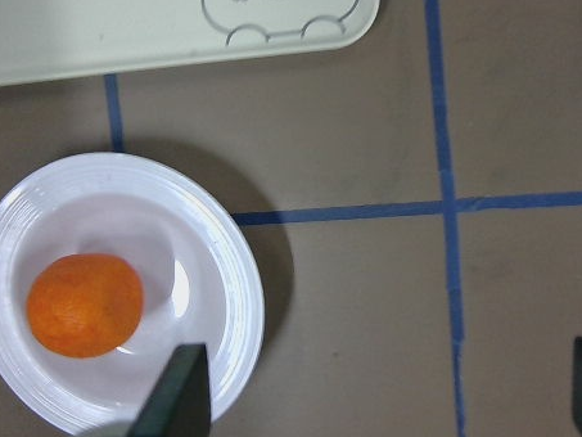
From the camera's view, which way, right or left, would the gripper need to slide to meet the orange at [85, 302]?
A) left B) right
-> A
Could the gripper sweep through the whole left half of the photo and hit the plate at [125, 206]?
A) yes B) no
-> A
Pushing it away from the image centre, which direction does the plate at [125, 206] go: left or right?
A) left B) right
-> A
